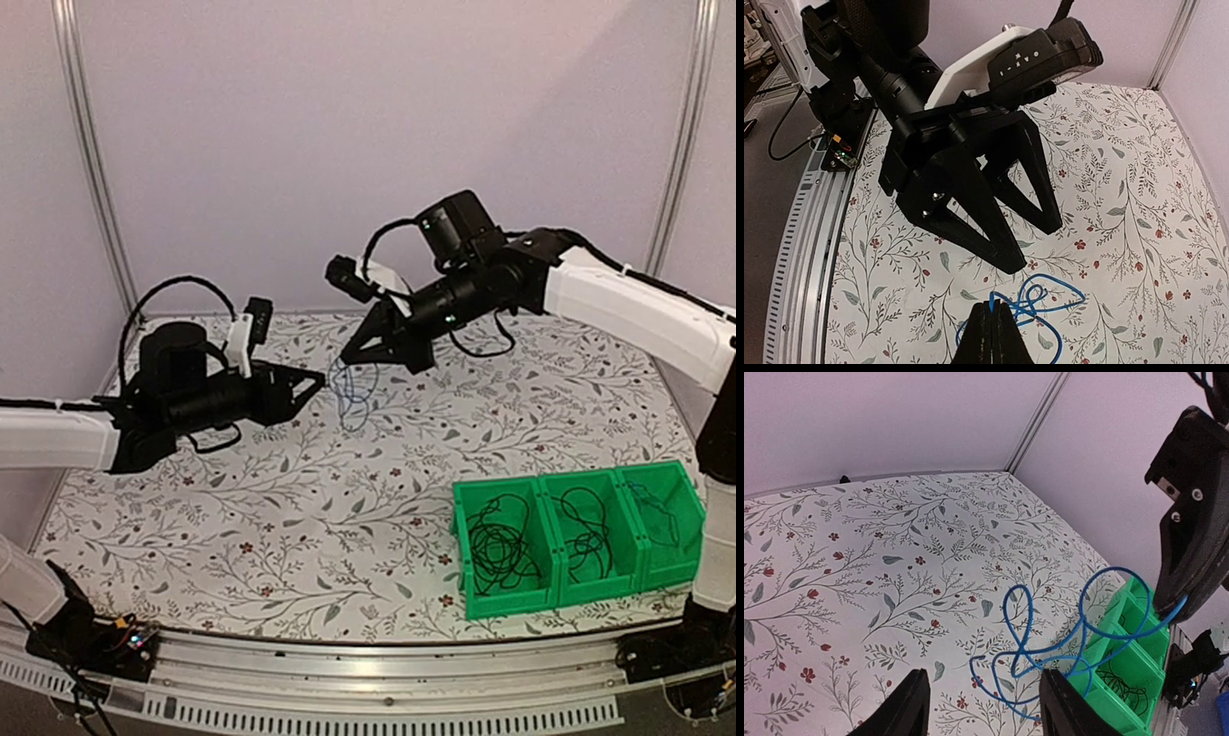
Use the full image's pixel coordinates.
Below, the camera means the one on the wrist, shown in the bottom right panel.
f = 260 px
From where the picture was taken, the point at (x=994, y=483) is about 712 mm away.
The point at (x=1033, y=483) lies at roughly 838 mm from the camera.
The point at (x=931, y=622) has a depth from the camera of 326 mm.
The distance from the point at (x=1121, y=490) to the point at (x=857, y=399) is 680 mm.
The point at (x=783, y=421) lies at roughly 298 mm from the camera.
